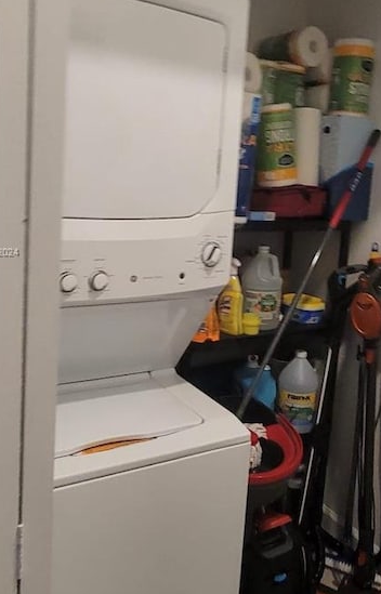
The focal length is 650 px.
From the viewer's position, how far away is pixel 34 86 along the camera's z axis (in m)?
0.64

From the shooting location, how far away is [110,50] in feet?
4.29

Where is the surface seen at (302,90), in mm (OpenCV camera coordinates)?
(363, -670, 2038)

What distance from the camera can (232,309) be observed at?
6.28 ft

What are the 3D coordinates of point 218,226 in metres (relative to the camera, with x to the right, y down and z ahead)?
(0.07, -0.17, 1.54)

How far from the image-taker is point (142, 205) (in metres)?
1.43

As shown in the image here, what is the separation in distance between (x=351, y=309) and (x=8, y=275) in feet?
4.89

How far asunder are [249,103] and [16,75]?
1205 millimetres

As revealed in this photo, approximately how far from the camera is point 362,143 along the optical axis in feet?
6.86

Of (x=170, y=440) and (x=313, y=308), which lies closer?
(x=170, y=440)

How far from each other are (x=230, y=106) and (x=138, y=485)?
87 centimetres

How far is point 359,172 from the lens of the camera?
80.6 inches

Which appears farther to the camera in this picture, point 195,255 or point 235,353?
point 235,353

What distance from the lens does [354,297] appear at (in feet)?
6.57

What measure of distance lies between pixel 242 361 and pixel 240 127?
0.94 m

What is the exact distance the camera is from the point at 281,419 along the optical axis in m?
1.93

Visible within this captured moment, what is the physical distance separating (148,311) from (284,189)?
0.67 metres

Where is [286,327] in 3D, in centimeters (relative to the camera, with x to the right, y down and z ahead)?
(30, 9, 202)

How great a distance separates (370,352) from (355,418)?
13.5 inches

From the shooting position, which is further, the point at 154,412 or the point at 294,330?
the point at 294,330

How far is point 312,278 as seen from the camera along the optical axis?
2.42 m
